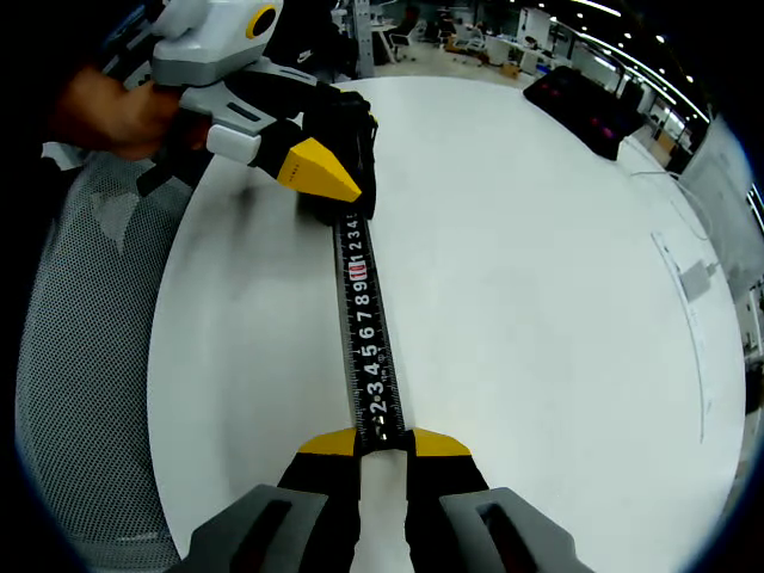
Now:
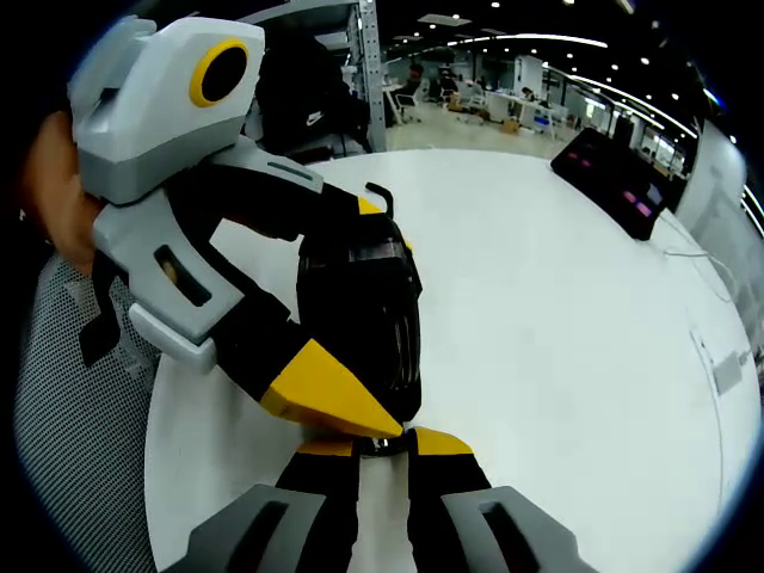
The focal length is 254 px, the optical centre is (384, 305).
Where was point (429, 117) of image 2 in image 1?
[424, 57]
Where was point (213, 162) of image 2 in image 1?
[246, 70]
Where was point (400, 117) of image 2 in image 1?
[393, 56]
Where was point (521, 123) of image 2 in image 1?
[521, 68]
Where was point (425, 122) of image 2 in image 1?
[420, 61]
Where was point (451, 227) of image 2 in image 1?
[418, 124]
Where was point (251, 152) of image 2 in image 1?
[268, 64]
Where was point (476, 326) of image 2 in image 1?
[429, 177]
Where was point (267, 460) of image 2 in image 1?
[266, 269]
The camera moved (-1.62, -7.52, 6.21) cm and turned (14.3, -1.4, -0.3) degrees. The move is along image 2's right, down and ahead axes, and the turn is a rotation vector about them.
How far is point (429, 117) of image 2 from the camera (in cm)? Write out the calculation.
Match in image 1: (424, 57)
Lens distortion: too large to triangulate
Depth by eye ≈ 301.4 cm
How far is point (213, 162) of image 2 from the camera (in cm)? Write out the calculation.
Match in image 1: (246, 70)
Lens distortion: too large to triangulate
Depth by eye ≈ 8.9 cm
